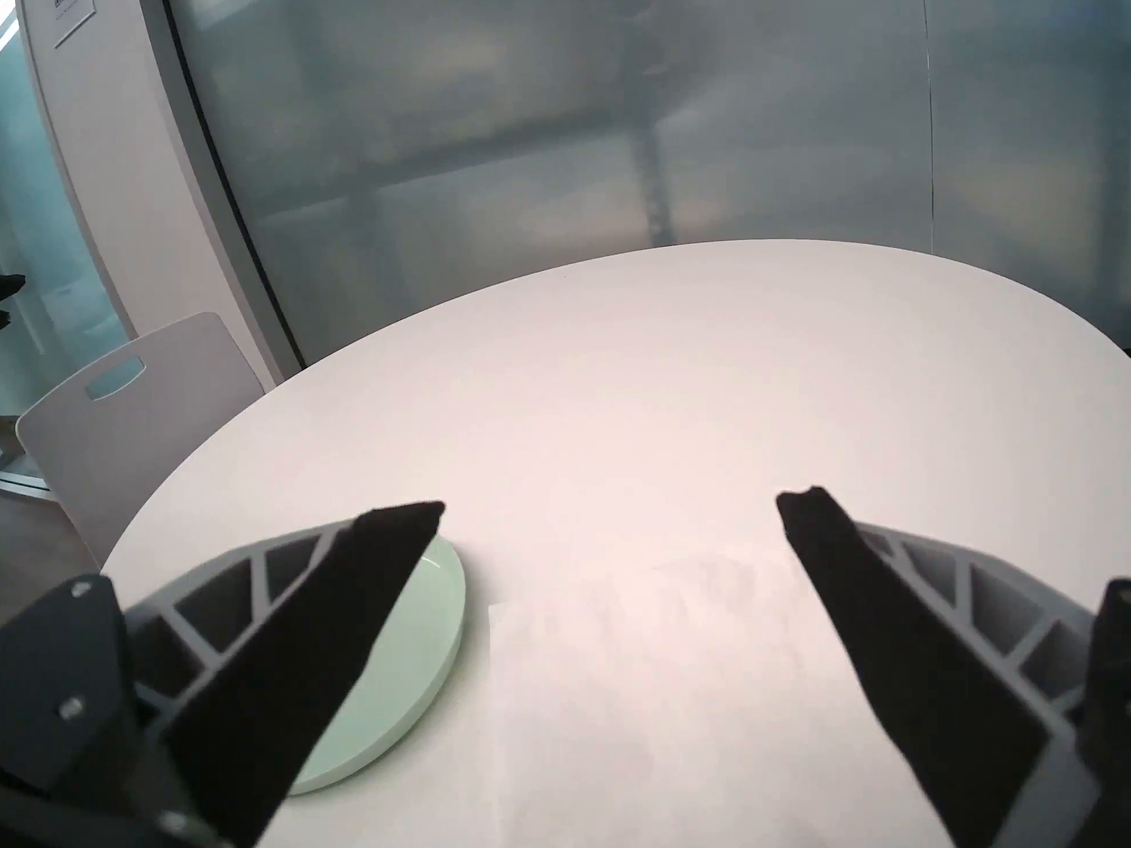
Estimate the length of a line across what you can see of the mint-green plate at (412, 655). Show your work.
Physical size: about 12.6 cm
Edge pixels: (343, 778), (462, 567)
Size in pixels = sqrt((462 - 343)^2 + (778 - 567)^2) = 242 px
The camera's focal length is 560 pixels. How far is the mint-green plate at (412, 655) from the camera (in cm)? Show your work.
Distance = focal length * physical size / size in pixels = 560 * 12.6 / 242 = 29.2 cm
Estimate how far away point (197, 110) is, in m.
1.098
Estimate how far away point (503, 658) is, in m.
0.290
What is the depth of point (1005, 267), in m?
0.846
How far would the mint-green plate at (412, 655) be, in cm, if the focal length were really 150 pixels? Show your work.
Distance = focal length * physical size / size in pixels = 150 * 12.6 / 242 = 7.8 cm
